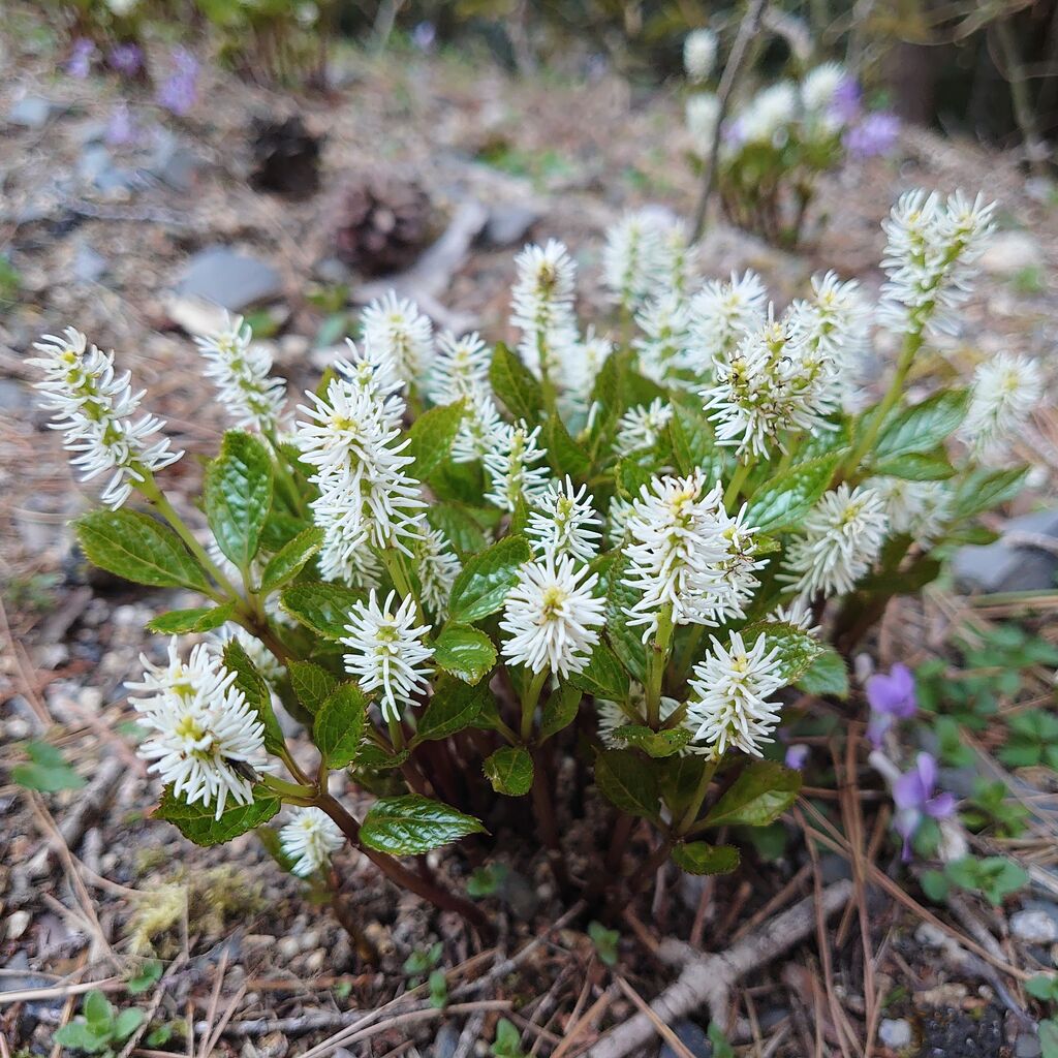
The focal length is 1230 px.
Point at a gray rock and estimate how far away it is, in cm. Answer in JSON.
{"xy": [229, 278], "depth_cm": 56.8}
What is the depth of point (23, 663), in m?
0.381
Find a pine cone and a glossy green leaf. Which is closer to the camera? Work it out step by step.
Pine cone: pixel (382, 224), depth ≈ 60.0 cm
Glossy green leaf: pixel (138, 550), depth ≈ 28.3 cm
Compare the depths: 28.3 < 60.0
Closer: glossy green leaf
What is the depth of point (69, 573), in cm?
40.9
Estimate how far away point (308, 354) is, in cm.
54.5
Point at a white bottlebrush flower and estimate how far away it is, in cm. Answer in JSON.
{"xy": [98, 415], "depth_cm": 26.0}
